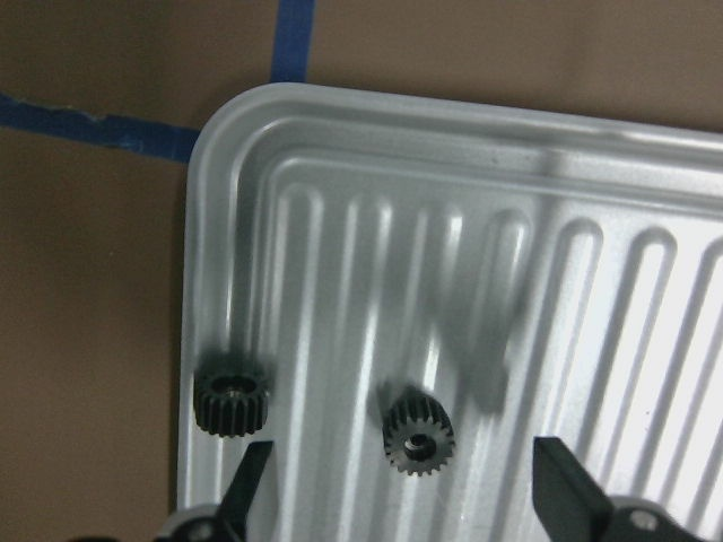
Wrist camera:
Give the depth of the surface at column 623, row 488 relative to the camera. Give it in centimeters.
16.6 cm
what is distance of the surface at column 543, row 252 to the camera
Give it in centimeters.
14.9 cm
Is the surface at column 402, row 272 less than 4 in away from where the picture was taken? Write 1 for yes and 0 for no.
0
